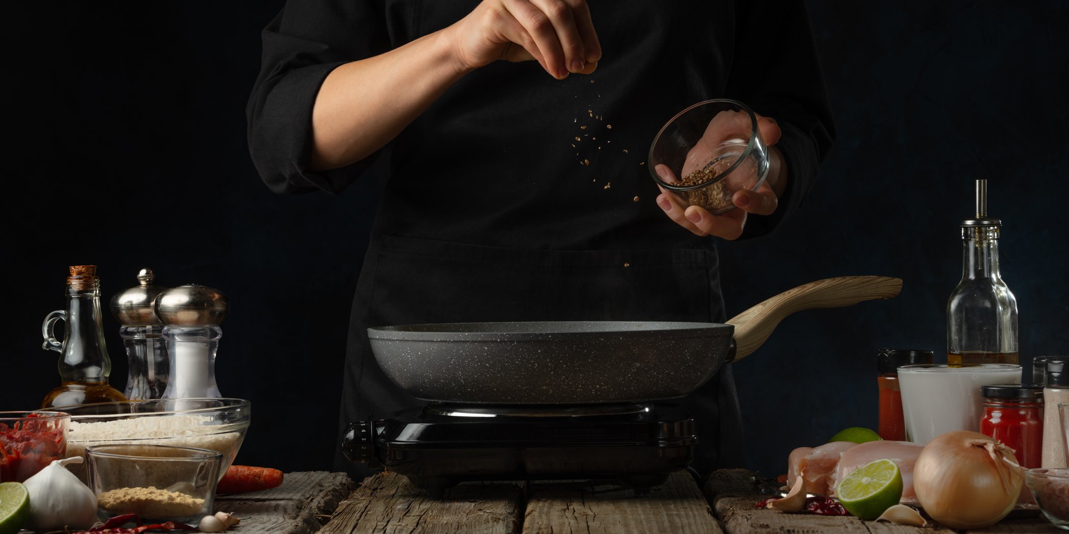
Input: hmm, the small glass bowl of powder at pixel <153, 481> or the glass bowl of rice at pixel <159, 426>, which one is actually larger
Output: the glass bowl of rice
